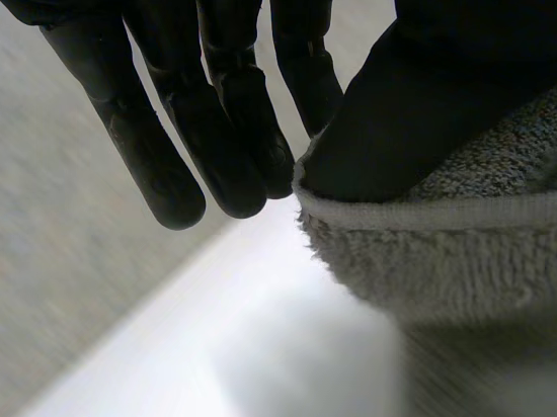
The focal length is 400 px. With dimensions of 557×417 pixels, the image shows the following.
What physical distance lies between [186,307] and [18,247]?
0.679ft

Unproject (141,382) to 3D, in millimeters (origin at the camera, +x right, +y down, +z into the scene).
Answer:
(-129, 164, 370)

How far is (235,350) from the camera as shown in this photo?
0.328 m

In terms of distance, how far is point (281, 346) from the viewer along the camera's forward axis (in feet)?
0.984

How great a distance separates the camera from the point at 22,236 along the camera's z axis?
45.8cm

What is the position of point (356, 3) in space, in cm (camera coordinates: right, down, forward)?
(12.7, -33.2, 64.8)

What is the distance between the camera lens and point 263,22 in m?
0.579

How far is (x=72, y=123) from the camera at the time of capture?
0.479 metres

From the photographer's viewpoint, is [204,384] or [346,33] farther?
[346,33]

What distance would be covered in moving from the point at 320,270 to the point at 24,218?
1.144ft

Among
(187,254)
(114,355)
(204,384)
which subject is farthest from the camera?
(187,254)

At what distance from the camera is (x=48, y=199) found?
46.8cm

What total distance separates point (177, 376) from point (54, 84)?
362 mm

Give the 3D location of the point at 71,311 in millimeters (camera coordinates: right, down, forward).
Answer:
(-250, 124, 478)

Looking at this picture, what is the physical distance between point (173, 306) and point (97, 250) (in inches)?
4.80

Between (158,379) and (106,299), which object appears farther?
(106,299)

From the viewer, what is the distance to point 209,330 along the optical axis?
1.237 feet

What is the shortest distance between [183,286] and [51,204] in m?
0.182

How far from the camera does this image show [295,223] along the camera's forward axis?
449 mm

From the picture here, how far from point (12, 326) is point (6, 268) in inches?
2.64

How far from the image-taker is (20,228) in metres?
0.457

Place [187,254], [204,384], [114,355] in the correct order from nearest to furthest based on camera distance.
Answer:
[204,384], [114,355], [187,254]

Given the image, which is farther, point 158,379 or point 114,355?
point 114,355
